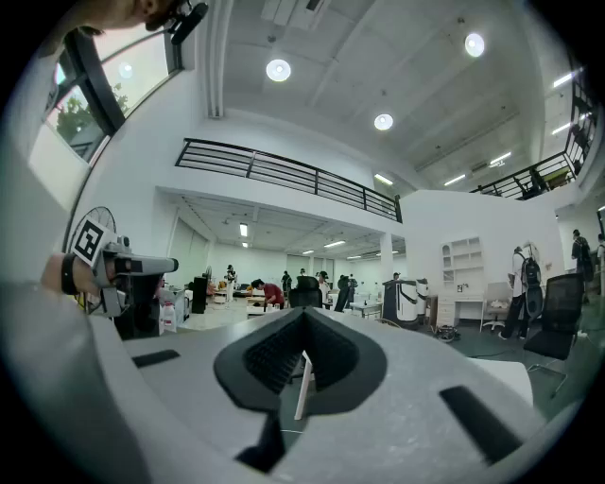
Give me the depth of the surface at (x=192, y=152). Depth: 2.35 meters.
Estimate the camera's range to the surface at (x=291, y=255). Somewhere near 7.51 meters.
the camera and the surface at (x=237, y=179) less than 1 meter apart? nope
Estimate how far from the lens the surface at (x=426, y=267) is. It's roughly 3.01 meters from the lens.
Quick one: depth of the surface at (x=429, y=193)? About 3.15 meters from the camera.
